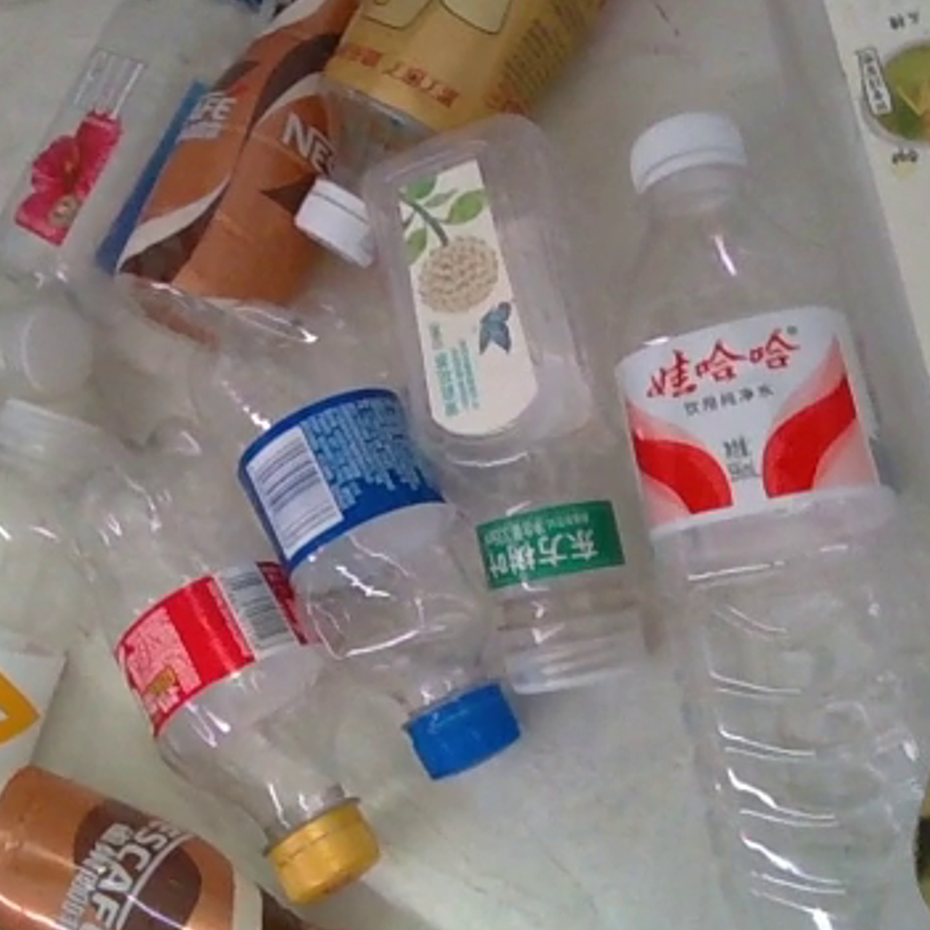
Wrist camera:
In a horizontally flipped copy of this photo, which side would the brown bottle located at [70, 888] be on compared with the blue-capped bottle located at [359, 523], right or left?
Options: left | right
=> right
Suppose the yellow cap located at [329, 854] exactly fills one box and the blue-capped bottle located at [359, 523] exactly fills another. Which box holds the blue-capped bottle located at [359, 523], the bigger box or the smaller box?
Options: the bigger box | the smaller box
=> the bigger box
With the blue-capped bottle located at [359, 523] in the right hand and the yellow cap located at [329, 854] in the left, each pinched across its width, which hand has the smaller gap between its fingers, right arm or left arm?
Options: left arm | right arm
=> left arm
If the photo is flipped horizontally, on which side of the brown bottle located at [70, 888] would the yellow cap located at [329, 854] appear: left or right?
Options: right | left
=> left
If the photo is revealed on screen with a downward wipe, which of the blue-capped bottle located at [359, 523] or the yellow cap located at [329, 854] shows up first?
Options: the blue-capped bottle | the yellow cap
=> the blue-capped bottle
